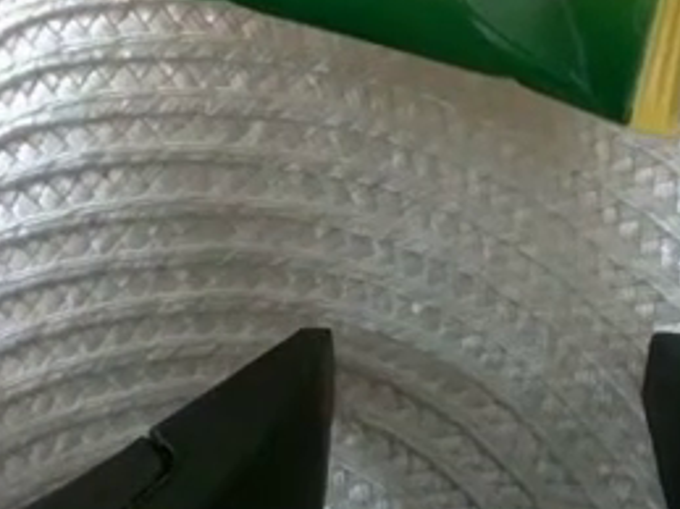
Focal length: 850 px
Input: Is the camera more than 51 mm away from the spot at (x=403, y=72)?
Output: yes
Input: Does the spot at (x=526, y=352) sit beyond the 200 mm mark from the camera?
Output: no
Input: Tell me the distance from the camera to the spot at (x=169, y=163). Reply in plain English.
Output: The distance between the lens and the spot at (x=169, y=163) is 92 mm.
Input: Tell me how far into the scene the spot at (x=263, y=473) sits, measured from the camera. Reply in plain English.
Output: The estimated depth of the spot at (x=263, y=473) from the camera is 75 mm.
